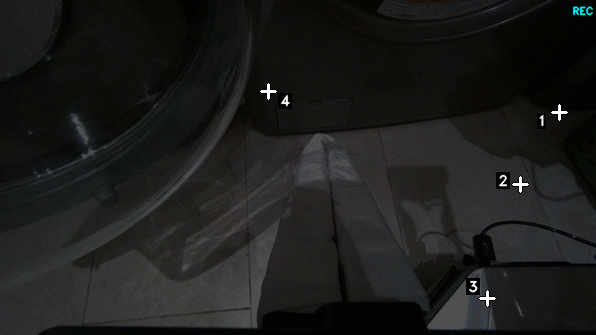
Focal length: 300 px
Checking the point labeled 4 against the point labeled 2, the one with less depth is the point labeled 4.
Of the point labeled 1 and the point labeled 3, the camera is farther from the point labeled 1.
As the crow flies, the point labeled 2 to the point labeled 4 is 23.6 inches.
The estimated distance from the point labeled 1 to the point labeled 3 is 25.2 inches.
